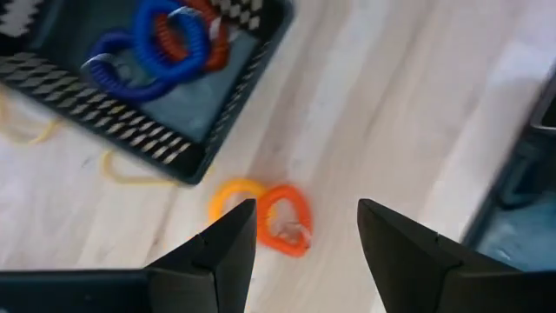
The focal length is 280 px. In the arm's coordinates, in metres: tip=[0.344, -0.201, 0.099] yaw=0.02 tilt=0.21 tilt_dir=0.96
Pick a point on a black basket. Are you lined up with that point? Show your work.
Black basket: at (50, 29)
Spot straight below the gripper: (277, 160)
Offset right in the image ~ -0.147 m
Offset up in the image ~ 0.091 m
Image right, in the arm's axes = (cos(yaw), sin(yaw)) = (cos(0.02), sin(0.02)) = (1.000, 0.020)
Image up, in the arm's axes = (-sin(yaw), cos(yaw)) = (-0.020, 1.000)
Move = offset right * image right + offset up * image up = -0.147 * (1.000, 0.020) + 0.091 * (-0.020, 1.000) = (-0.149, 0.088) m
New position = tip + move = (0.344, -0.201) + (-0.149, 0.088) = (0.195, -0.113) m
Length of the move = sqrt((-0.149)**2 + 0.088**2) = 0.173 m
Lined up (within 0.02 m)? 0.173 >= 0.02, so no
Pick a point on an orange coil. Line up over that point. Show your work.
Orange coil: at (170, 42)
Spot straight below the gripper: (277, 160)
Offset right in the image ~ -0.069 m
Offset up in the image ~ 0.081 m
Image right, in the arm's axes = (cos(yaw), sin(yaw)) = (cos(0.02), sin(0.02)) = (1.000, 0.020)
Image up, in the arm's axes = (-sin(yaw), cos(yaw)) = (-0.020, 1.000)
Move = offset right * image right + offset up * image up = -0.069 * (1.000, 0.020) + 0.081 * (-0.020, 1.000) = (-0.071, 0.080) m
New position = tip + move = (0.344, -0.201) + (-0.071, 0.080) = (0.273, -0.121) m
Length of the move = sqrt((-0.071)**2 + 0.080**2) = 0.107 m
Already lined up (within 0.02 m)? 0.107 >= 0.02, so no
